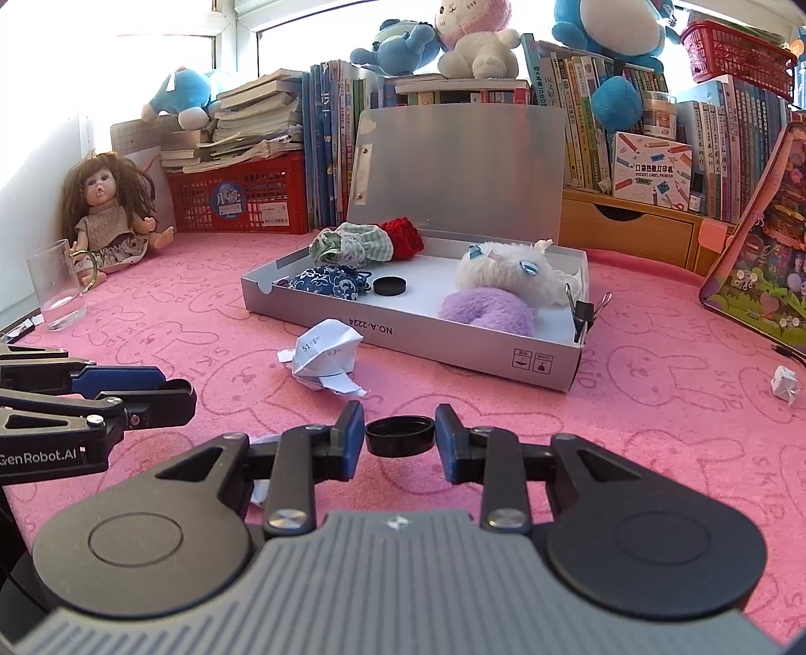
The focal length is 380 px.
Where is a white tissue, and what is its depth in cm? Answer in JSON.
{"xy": [323, 357], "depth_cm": 22.4}
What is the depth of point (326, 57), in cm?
70.1
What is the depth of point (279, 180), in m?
0.593
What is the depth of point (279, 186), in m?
0.599
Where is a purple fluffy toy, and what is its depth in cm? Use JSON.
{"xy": [488, 308], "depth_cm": 26.8}
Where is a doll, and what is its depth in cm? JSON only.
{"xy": [107, 198], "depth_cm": 48.8}
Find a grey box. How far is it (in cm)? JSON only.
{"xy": [471, 174], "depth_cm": 48.3}
